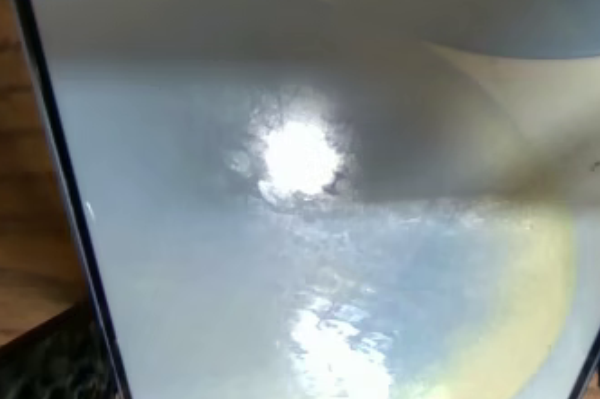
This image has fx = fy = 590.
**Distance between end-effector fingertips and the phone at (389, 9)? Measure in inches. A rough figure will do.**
2 inches

